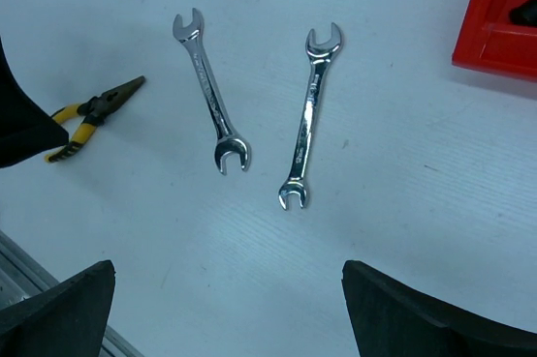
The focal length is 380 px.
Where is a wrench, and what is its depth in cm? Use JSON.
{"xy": [322, 53], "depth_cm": 30.1}
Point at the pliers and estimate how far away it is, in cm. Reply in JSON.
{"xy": [103, 105], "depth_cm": 40.9}
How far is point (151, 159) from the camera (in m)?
0.387
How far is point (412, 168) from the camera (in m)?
0.269
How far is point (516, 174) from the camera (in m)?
0.240
